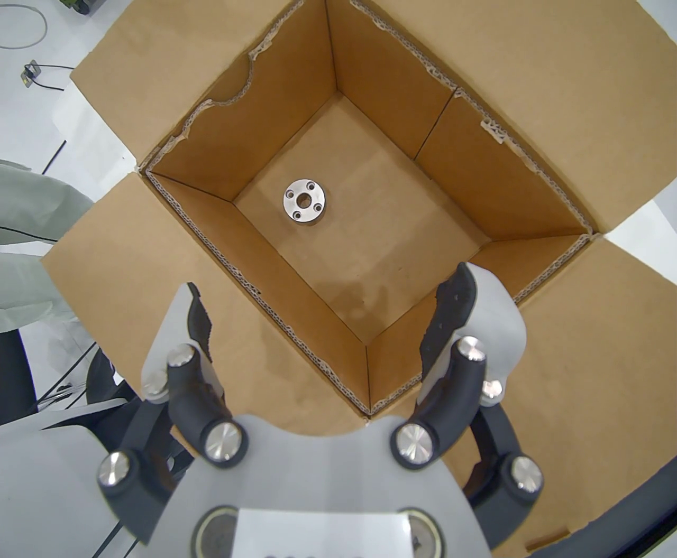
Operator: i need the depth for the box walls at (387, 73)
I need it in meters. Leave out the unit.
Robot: 0.227
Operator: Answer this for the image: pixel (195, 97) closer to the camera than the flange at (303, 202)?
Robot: yes
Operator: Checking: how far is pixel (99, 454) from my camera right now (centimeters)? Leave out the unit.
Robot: 31.6
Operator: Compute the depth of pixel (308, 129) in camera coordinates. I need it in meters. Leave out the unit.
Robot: 0.345
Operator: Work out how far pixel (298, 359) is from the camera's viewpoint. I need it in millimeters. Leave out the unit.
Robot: 208
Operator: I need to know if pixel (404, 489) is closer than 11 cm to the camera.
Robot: yes
